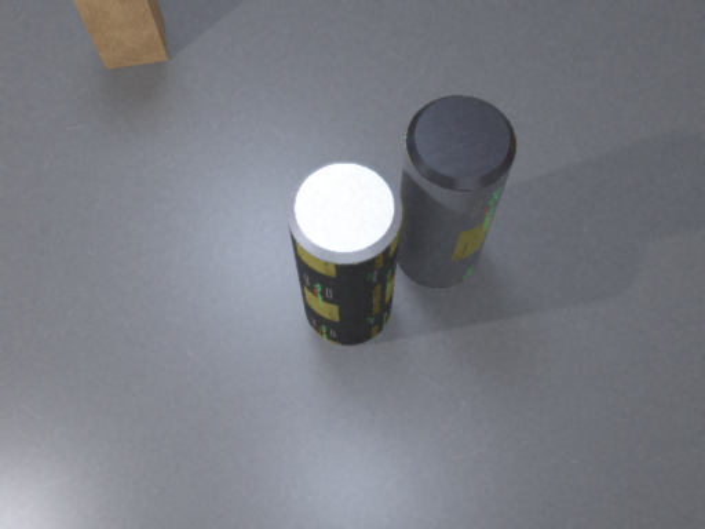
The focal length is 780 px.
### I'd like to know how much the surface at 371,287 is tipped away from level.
Roughly 90°

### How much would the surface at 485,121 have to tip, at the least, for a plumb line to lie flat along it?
Roughly 90°

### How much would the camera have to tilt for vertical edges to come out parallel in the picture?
Roughly 67°

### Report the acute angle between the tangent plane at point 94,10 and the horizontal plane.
Roughly 90°

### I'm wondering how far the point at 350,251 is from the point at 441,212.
Roughly 6 centimetres

